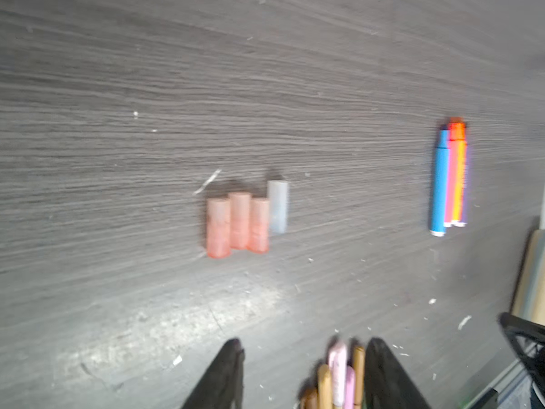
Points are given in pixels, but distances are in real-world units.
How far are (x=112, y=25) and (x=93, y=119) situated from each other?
4.9cm

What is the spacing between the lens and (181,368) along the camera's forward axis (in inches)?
8.94

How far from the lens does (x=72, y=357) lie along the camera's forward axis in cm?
19.2

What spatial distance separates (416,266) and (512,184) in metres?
0.27

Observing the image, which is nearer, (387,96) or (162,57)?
(162,57)

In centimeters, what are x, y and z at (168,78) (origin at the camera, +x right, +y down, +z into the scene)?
(-6.1, -7.2, 18.7)

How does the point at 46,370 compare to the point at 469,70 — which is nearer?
the point at 46,370

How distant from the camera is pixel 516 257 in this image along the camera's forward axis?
1.717ft

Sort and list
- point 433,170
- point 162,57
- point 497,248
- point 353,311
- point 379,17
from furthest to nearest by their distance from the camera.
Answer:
point 497,248
point 433,170
point 353,311
point 379,17
point 162,57

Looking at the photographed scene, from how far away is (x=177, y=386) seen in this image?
0.23 metres

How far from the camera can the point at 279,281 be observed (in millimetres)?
256

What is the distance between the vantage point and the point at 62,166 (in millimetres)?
171

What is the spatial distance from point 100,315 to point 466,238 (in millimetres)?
435

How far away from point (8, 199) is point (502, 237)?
1.984 ft

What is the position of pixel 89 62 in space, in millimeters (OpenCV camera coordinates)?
(-96, -71, 168)

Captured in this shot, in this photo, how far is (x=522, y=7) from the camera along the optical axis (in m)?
0.40

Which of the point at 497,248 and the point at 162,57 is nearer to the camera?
the point at 162,57

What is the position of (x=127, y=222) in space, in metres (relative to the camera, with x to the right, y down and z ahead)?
(-0.085, 0.009, 0.192)

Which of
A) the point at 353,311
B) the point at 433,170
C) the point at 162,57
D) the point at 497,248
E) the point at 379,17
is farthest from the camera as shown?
the point at 497,248

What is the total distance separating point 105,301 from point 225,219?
0.08 metres

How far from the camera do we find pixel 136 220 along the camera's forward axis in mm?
194

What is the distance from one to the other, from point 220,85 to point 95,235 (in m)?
0.11

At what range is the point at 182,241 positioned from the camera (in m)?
0.21
